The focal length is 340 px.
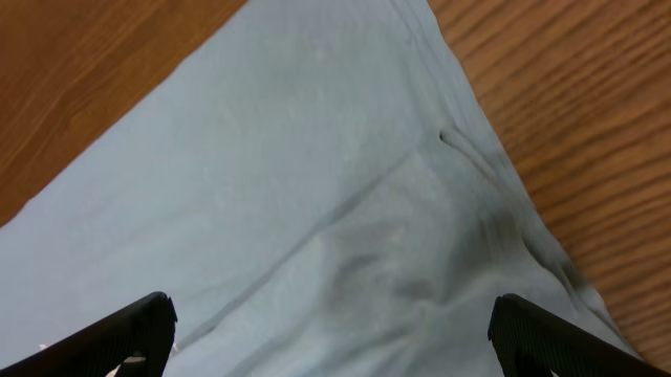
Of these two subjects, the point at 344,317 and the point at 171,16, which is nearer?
the point at 344,317

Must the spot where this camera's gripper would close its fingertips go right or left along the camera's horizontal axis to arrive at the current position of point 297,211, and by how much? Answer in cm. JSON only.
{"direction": "left", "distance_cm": 2.1}

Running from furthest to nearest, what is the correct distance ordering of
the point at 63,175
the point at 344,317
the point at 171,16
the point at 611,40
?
the point at 63,175, the point at 171,16, the point at 344,317, the point at 611,40

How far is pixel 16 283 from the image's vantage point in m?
0.299

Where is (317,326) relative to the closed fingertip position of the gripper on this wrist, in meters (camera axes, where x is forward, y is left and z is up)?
(0.113, 0.009, -0.051)

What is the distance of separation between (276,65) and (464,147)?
0.390 ft

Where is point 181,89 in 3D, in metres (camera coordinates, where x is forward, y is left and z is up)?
(0.228, 0.102, 0.066)

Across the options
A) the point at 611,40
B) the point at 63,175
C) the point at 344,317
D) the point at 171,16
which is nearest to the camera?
the point at 611,40

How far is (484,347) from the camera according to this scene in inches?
7.00

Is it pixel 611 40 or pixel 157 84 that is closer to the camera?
pixel 611 40

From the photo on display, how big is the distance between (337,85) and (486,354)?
16.7cm

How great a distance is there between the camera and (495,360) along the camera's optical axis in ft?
0.579

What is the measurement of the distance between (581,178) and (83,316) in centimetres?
35.8

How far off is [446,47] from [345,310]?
156 mm

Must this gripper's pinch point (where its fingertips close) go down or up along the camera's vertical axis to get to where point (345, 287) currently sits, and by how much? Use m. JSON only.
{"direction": "down", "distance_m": 0.024}

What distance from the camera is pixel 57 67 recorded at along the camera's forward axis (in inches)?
10.41

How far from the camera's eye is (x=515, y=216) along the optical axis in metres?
0.169

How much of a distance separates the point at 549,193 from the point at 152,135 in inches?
9.75

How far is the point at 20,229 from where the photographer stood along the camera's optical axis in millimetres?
292

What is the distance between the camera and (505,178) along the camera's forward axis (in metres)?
0.169

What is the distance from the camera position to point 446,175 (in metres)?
0.178

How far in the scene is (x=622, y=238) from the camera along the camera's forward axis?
15.6cm

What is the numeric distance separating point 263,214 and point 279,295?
2.08 inches

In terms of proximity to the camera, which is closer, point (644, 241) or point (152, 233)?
point (644, 241)

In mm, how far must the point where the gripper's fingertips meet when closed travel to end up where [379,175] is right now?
107

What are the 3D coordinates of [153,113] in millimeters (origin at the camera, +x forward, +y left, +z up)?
(237, 126, 52)

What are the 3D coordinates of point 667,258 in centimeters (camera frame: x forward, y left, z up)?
(15.1, -15.0, -3.2)
